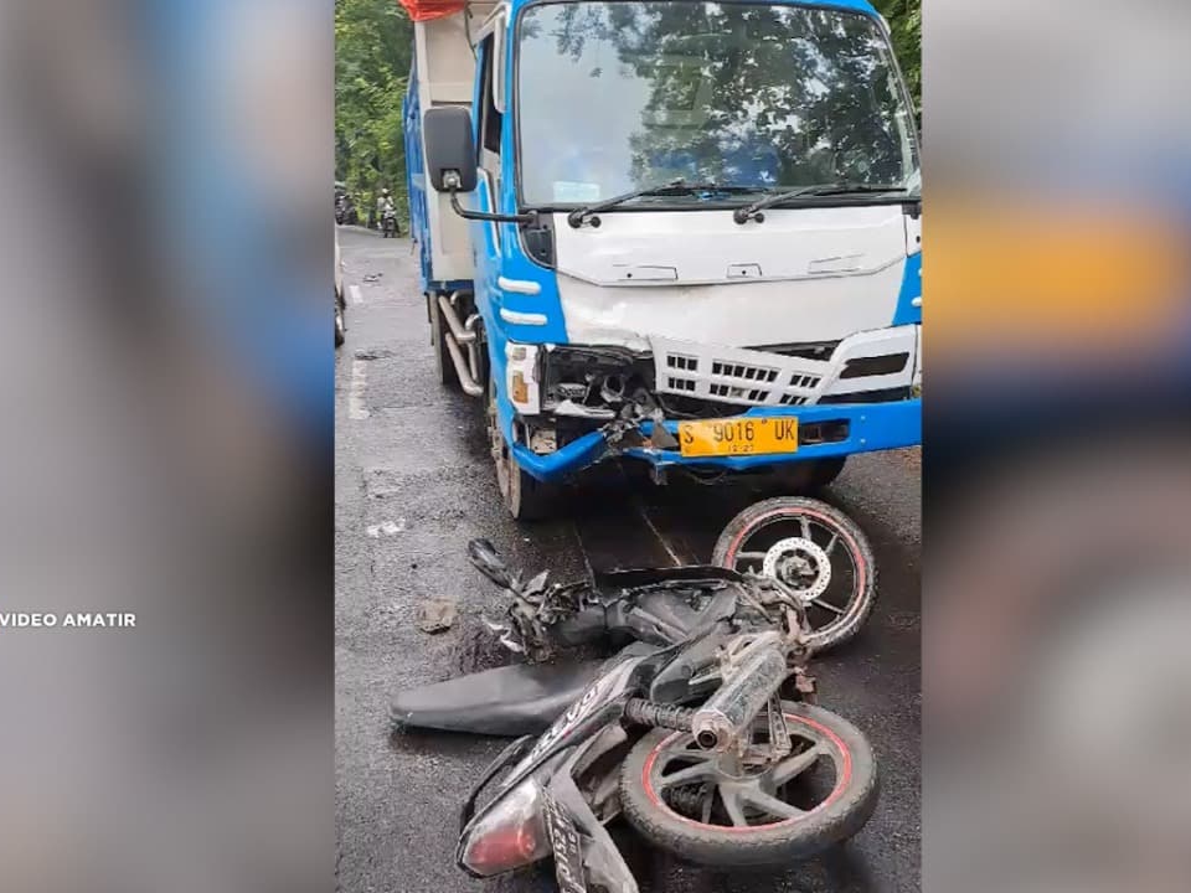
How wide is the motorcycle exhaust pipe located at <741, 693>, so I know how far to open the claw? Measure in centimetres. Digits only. 11.0
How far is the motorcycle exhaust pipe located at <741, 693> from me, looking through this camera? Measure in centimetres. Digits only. 396.9
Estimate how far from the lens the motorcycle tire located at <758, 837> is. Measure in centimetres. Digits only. 387.5
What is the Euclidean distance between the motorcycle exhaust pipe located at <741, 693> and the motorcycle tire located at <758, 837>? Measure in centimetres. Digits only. 34.4
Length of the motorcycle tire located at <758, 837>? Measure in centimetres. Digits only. 61.9
